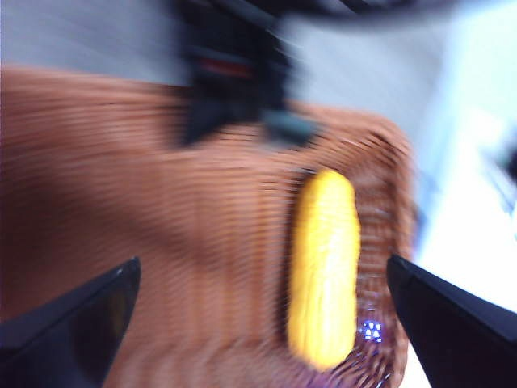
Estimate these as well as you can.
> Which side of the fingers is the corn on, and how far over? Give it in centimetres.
right 4.3
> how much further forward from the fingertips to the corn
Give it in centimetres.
11.6
